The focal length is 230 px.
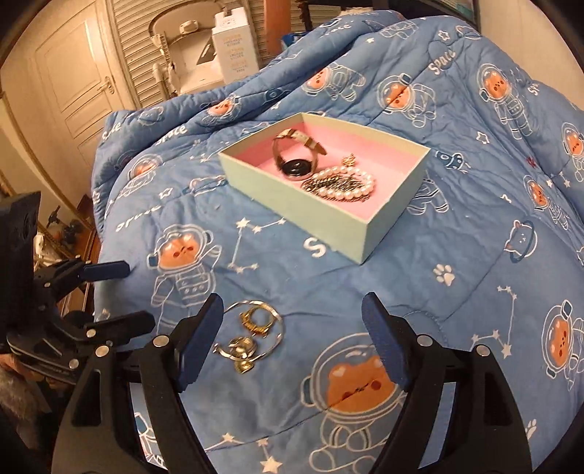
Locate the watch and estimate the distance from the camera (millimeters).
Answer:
(297, 160), 281 millimeters

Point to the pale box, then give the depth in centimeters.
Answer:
[330, 218], 16.7 centimeters

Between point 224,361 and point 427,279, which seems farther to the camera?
point 427,279

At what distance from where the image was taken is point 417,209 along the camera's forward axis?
0.677ft

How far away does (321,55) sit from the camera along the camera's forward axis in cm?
33.7

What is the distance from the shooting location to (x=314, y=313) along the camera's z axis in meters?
0.155

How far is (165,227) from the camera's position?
0.768ft

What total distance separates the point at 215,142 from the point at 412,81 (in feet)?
1.179

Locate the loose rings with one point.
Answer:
(252,337)

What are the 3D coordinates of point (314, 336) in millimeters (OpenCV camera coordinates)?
(16, 70, 145)

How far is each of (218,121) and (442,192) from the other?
40.6 cm

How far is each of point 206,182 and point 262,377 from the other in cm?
25.1

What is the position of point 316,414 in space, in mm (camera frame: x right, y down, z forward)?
(16, 115, 109)

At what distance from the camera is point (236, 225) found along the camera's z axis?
0.737 feet

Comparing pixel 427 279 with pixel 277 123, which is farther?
pixel 277 123

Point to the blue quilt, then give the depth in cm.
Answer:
(456,262), 16.1 cm

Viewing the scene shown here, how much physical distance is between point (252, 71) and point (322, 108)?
371 mm

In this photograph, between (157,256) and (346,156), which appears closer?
(157,256)

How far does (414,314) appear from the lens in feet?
0.471

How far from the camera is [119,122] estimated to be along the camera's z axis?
0.325m

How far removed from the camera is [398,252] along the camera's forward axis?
0.179 metres
